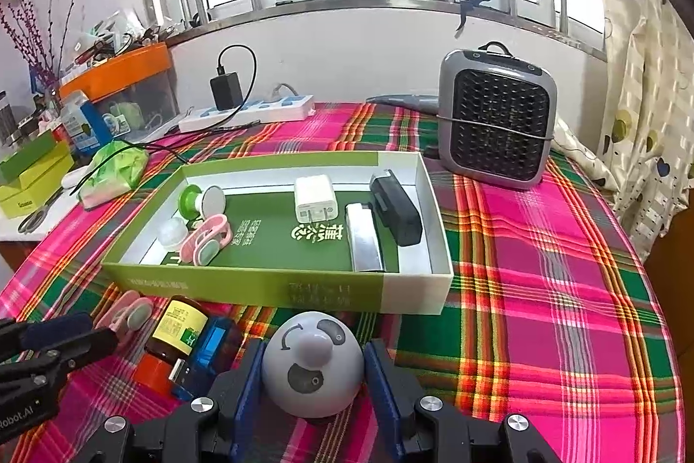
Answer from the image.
Input: Cutting a strip off one side of this photo to lose the grey fan heater but keep the grey dome-shaped gadget, which side should I cut, right or left?
Options: right | left
Output: right
Input: If the camera image is displayed rotated a half-turn, which side, right or left, would the grey dome-shaped gadget be on relative to the grey fan heater?
Options: left | right
Output: right
Input: Would it be correct to say the grey dome-shaped gadget sits farther from the lens than the grey fan heater?
Options: no | yes
Output: no
Input: Looking from the bottom of the picture upward, is the grey dome-shaped gadget seen later than the grey fan heater?
Options: no | yes
Output: no
Input: In a nearest-first ordering of the grey fan heater and the grey dome-shaped gadget by distance from the camera, would placing the grey dome-shaped gadget first be wrong or correct?
Options: correct | wrong
Output: correct
